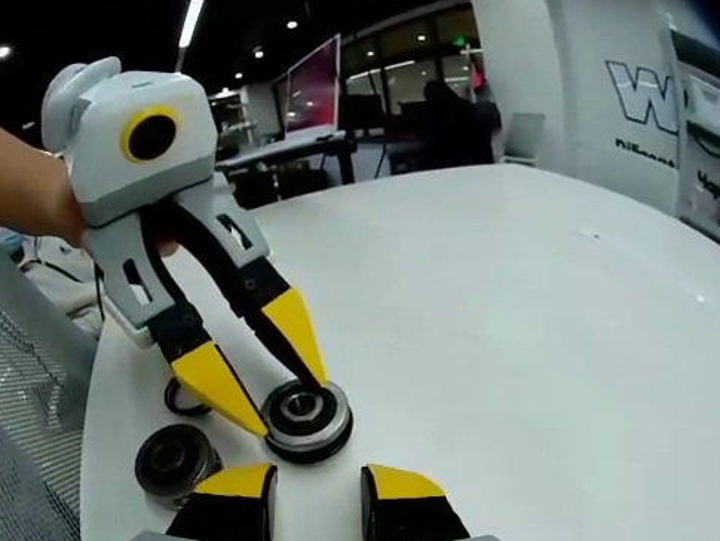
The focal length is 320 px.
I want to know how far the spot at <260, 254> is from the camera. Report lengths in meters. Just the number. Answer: 0.149
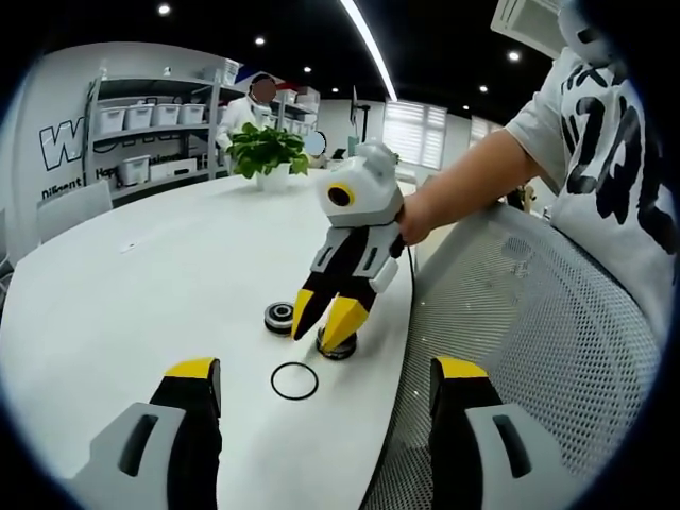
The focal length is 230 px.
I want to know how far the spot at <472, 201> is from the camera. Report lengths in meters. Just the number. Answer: 0.259
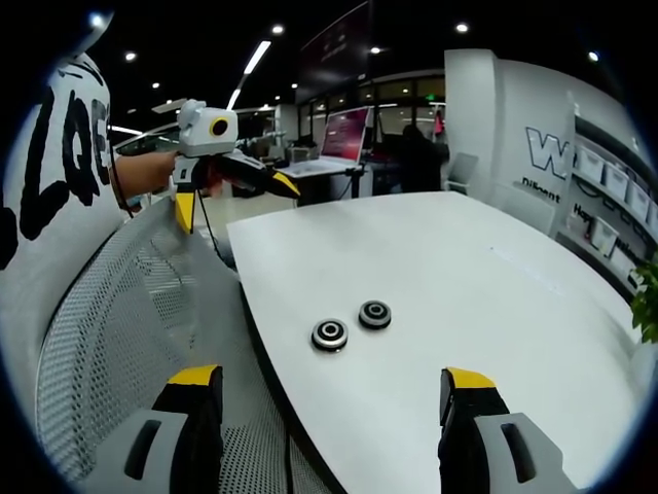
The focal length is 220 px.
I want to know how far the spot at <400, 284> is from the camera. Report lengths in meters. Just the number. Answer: 0.353
